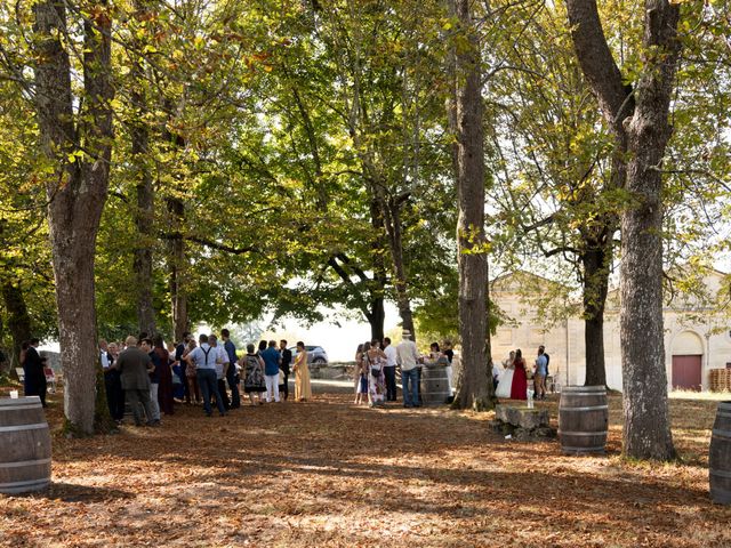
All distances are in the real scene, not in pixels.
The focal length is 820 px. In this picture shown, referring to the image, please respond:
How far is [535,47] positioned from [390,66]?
5.89 metres

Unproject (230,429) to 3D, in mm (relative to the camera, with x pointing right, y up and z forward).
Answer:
(-2586, -2978, 15602)

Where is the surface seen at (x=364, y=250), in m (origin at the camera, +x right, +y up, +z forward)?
(-0.02, 0.90, 31.30)

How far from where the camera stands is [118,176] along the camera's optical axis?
18406 mm

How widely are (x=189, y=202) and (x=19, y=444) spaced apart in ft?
52.1

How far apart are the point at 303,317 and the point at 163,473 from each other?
2451cm

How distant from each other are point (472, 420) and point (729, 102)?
27.6ft

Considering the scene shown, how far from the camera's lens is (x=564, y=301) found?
29.8 m

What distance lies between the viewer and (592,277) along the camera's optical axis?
24.2m

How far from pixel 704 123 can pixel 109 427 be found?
38.5 ft

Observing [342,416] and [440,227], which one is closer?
[342,416]

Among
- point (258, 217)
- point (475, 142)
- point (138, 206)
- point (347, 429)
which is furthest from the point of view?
point (258, 217)

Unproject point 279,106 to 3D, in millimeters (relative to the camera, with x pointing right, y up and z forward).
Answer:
(-3016, 5852, 28562)

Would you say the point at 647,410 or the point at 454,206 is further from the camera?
the point at 454,206

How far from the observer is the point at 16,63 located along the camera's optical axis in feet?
35.7

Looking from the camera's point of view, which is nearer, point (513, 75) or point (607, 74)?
point (607, 74)

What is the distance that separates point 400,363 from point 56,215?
1034cm

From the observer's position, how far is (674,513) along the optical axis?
315 inches

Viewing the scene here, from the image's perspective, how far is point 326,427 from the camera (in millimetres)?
15938

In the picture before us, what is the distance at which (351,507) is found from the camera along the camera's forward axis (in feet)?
27.1

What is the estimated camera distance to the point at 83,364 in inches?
531

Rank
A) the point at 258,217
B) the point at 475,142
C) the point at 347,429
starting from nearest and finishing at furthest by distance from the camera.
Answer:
the point at 347,429
the point at 475,142
the point at 258,217

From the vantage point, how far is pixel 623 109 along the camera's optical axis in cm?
1095
